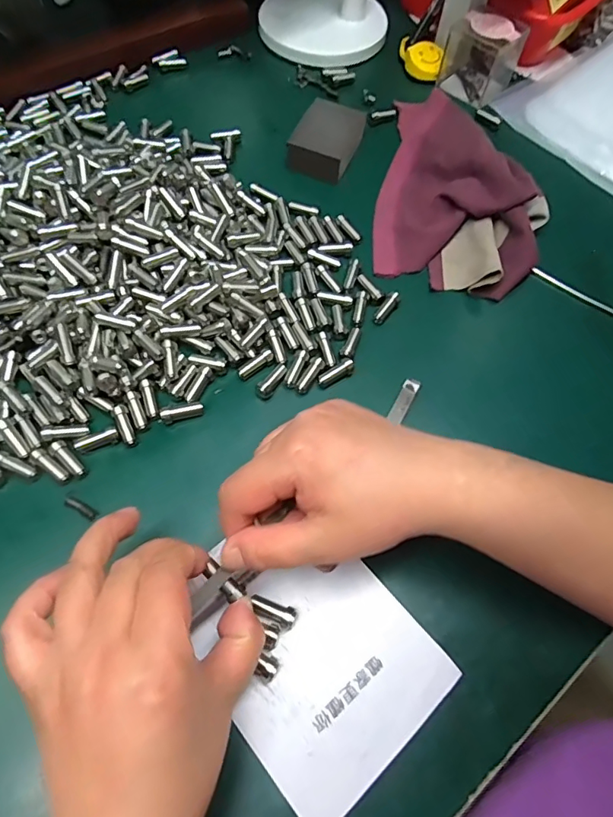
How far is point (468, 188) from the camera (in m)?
0.39
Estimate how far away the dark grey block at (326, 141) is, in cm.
43.6
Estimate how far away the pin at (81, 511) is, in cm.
29.4
